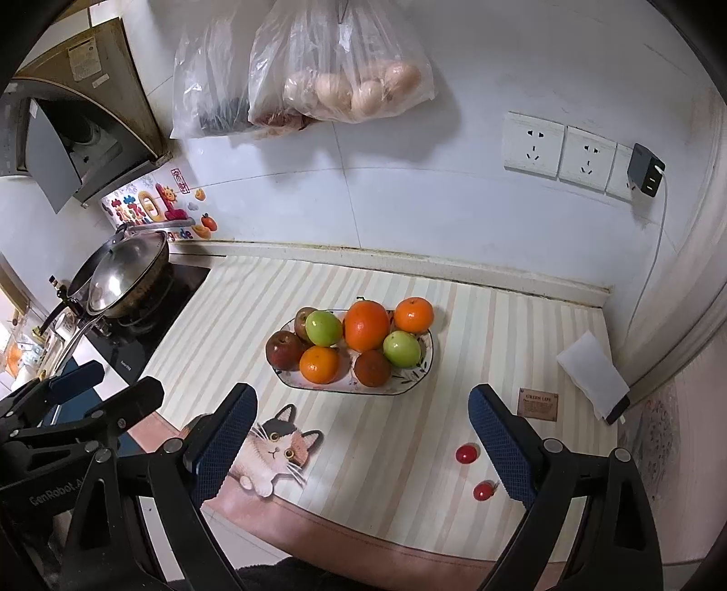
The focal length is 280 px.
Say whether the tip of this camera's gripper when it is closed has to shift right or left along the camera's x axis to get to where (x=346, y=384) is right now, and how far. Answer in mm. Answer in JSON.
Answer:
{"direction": "left", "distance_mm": 26}

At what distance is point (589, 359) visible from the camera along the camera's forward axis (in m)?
0.37

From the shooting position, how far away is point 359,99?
0.26 meters

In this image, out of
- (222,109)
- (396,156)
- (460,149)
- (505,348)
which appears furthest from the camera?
(505,348)

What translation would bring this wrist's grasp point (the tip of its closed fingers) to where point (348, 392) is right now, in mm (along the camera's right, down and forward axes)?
(-22, 91, 286)

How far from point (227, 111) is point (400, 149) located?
0.874 ft

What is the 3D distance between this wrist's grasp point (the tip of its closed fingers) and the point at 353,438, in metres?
0.31

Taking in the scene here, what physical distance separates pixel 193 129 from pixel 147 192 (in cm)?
56.7

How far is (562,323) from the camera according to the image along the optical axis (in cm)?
44.3

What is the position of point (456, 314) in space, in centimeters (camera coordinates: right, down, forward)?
(17.6, 1.1, 50.3)

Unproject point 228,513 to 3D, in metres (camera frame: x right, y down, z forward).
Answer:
(-0.214, 0.329, 0.323)

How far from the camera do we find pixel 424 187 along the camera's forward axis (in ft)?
1.40

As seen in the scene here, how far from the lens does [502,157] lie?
331 millimetres

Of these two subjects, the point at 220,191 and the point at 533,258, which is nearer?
the point at 533,258

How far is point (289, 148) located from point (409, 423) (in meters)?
0.51

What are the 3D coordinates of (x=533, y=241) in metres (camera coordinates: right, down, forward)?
(0.304, -0.120, 0.423)

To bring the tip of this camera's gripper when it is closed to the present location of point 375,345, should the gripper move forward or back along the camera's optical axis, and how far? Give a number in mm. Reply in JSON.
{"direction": "forward", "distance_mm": 303}

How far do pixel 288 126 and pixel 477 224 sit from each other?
0.34m

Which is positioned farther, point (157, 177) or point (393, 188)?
point (157, 177)

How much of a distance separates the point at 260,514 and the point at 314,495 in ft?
0.32

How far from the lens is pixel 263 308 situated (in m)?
0.59

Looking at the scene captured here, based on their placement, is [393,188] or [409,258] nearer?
[393,188]

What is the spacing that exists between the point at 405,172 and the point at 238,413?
43.0 centimetres

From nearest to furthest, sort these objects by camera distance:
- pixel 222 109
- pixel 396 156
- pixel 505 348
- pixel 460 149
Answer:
pixel 222 109, pixel 460 149, pixel 396 156, pixel 505 348

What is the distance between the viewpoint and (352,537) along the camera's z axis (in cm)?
29.2

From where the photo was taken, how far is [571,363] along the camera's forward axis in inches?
14.92

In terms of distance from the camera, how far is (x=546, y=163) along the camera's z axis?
11.97 inches
